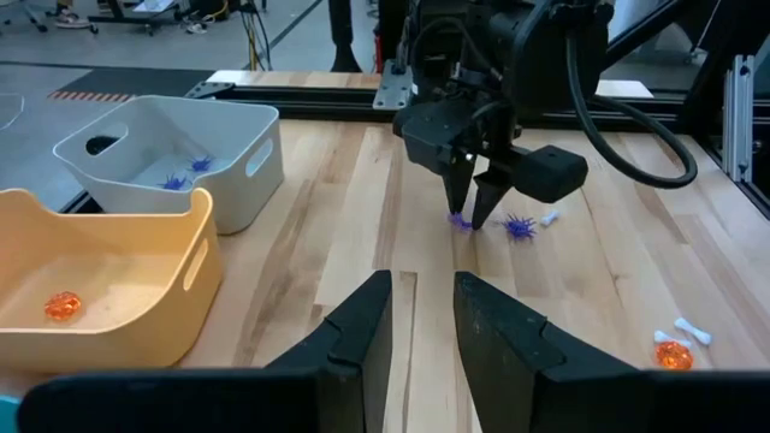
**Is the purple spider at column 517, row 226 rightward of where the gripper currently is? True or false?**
true

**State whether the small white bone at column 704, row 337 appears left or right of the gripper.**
right

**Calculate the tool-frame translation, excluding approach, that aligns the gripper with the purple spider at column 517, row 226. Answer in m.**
right 0.120 m, then down 0.085 m

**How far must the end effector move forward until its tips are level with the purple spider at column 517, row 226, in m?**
0.272 m

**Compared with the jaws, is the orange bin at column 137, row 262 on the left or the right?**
left

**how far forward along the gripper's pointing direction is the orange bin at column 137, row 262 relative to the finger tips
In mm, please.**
235 mm

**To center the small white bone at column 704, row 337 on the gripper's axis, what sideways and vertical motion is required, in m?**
right 0.236 m, then down 0.134 m

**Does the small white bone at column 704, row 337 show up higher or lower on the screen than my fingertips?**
lower

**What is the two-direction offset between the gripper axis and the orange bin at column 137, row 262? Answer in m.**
left 0.250 m, then down 0.108 m

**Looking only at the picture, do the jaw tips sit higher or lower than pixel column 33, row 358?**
higher

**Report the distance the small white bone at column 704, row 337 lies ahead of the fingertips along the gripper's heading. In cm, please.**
15.6 cm

